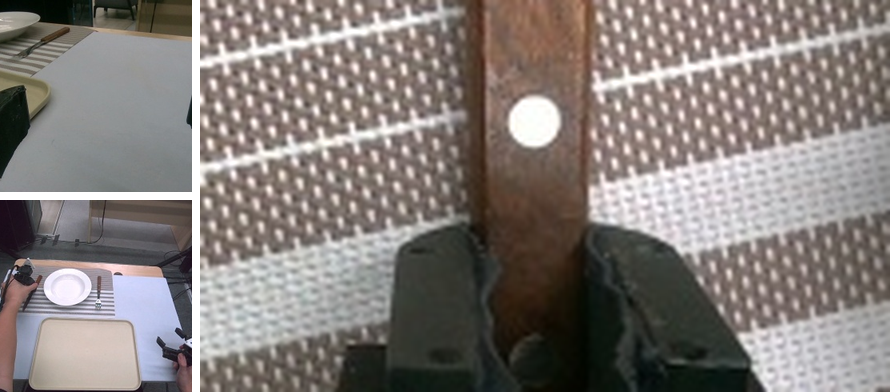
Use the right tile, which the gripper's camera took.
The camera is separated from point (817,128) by 11.8 cm.
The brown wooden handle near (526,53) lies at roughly 9.4 cm from the camera.
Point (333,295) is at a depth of 10.6 cm.
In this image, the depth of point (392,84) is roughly 11.0 cm.
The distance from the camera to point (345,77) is 10.9 cm.
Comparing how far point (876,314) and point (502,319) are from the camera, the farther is point (876,314).
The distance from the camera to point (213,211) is 10.4 cm.
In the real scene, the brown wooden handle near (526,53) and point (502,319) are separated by 2.9 cm, point to point.
